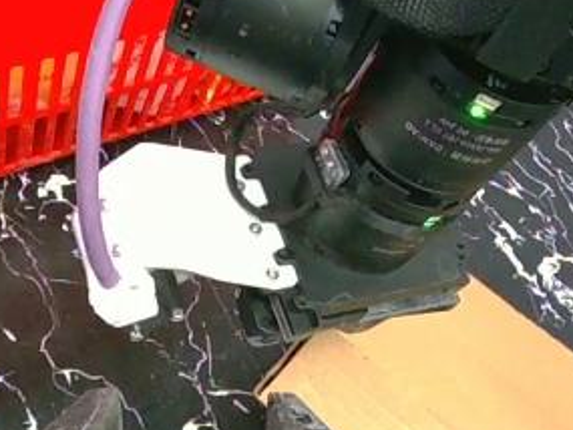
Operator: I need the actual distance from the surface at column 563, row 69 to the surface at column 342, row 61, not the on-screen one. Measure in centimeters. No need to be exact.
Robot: 6 cm
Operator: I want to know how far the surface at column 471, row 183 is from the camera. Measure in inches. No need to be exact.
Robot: 10 in
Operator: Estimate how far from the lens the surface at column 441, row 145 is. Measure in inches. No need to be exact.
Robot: 10 in
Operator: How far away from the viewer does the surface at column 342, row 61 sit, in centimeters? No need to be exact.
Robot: 23 cm
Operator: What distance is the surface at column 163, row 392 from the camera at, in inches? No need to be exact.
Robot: 17 in
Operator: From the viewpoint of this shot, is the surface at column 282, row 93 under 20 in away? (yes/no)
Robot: yes
